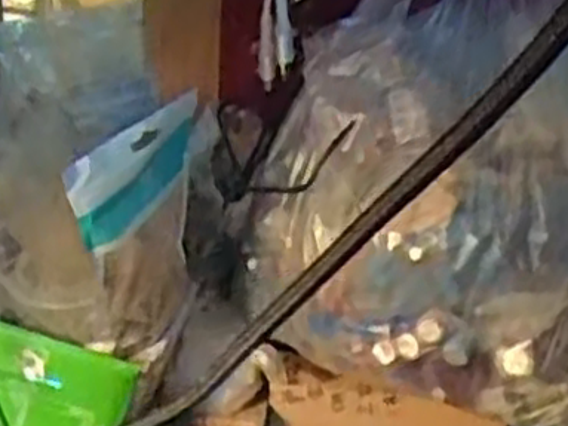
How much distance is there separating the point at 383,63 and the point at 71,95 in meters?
0.233

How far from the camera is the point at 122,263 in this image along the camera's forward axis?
0.550m

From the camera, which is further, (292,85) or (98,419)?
(292,85)

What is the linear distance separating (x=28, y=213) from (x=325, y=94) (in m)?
0.177

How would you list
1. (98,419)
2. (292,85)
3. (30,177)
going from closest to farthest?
1. (30,177)
2. (98,419)
3. (292,85)

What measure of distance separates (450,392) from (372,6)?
226 millimetres

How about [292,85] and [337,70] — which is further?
[292,85]

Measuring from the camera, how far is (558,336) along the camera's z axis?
565 millimetres

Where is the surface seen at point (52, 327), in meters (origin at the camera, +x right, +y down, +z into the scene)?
(-0.130, 0.064, 0.580)

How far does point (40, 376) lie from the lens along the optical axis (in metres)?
0.582

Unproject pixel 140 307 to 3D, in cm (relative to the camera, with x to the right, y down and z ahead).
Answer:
(-8.1, 5.3, 58.1)

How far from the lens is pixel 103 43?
700 millimetres

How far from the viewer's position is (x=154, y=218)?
22.53 inches

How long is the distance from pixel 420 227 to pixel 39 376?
228mm

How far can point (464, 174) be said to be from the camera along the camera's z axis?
0.555 metres

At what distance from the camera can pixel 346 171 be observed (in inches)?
22.71

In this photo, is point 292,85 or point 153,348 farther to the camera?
point 292,85

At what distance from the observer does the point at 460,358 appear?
0.569m

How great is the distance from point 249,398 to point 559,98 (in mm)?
290

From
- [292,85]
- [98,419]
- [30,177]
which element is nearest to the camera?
[30,177]

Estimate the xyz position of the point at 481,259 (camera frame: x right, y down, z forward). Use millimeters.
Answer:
(105, 24, 554)

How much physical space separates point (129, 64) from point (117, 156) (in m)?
0.200

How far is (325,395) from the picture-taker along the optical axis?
71.7cm
